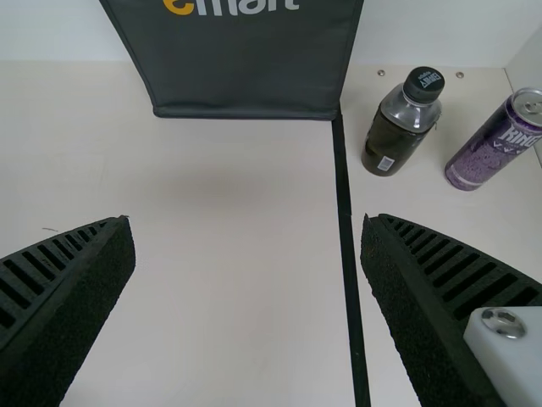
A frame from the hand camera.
<question>Which one is deeper in the image, the black strip at (346, 238) or the spot at (401, 116)?</question>
<answer>black strip at (346, 238)</answer>
<question>Which one is deeper in the image, the dark bottle at (402, 127) or the spot at (307, 177)?</question>
<answer>spot at (307, 177)</answer>
<question>Which one is deeper in the image, the spot at (158, 214) or the purple can at (495, 148)?</question>
<answer>spot at (158, 214)</answer>
